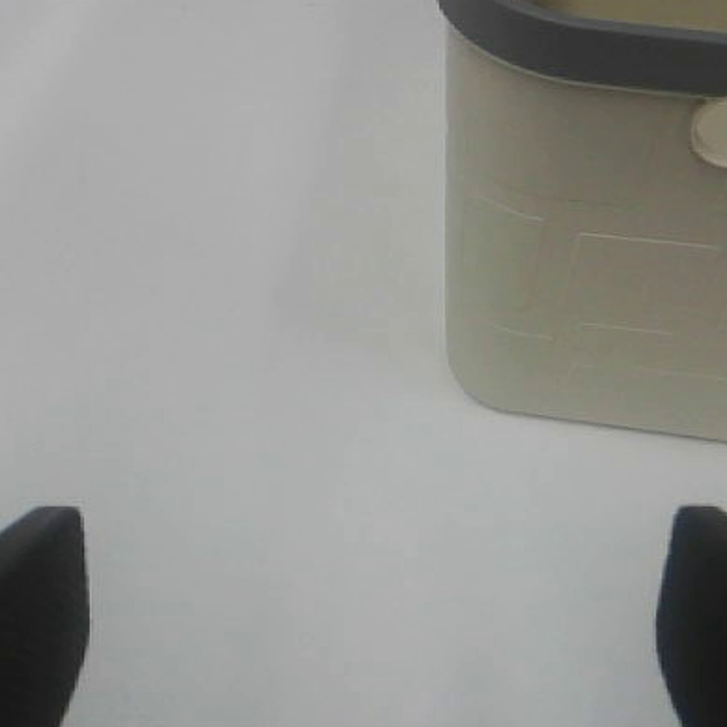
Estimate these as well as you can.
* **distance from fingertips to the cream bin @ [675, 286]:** 23.6 cm.
